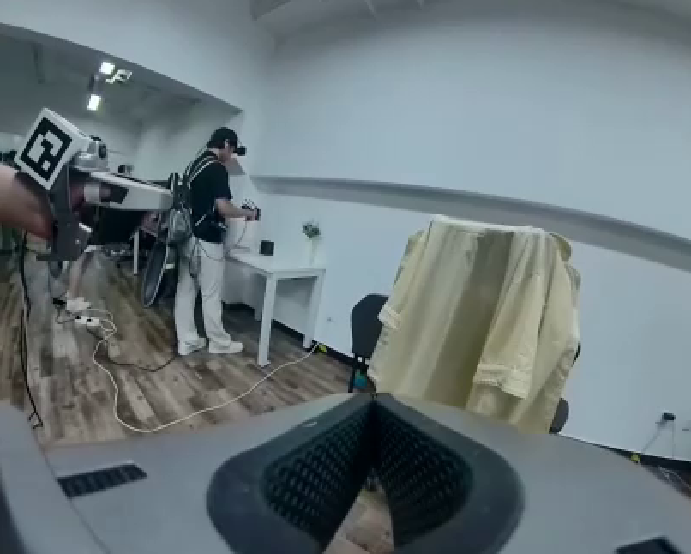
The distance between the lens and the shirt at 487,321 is 0.49 m.
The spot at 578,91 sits 0.96 m from the camera.
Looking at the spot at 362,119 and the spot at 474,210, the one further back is the spot at 362,119.
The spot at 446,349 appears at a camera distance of 0.52 m.
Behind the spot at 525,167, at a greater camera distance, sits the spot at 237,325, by 1.30 m.
